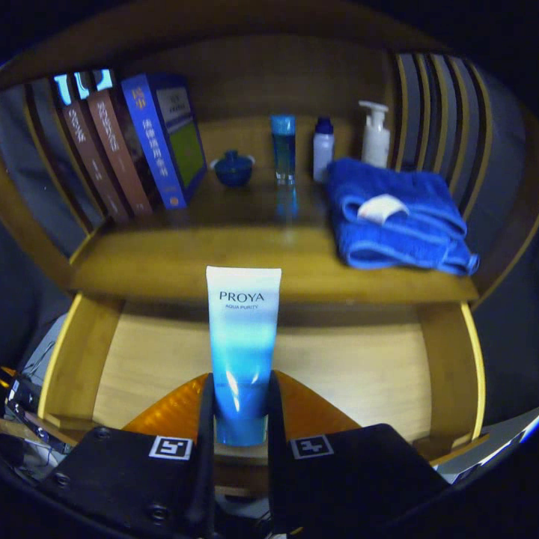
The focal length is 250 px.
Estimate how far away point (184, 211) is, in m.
0.353
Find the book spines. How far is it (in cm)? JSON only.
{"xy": [148, 142], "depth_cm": 26.2}
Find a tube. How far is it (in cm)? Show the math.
Location: (242, 337)
Endpoints: (211, 356), (272, 358)
Size in the image = √((272 − 211)² + (358 − 356)²) = 61 px
Actual size ≈ 3.5 cm
Depth = focal length × actual size / size in the image = 250 × 3.5 / 61 = 14.3 cm
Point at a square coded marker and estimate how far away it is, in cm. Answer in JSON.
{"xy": [170, 448], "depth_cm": 5.7}
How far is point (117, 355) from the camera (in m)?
0.323
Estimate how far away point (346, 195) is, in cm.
21.4
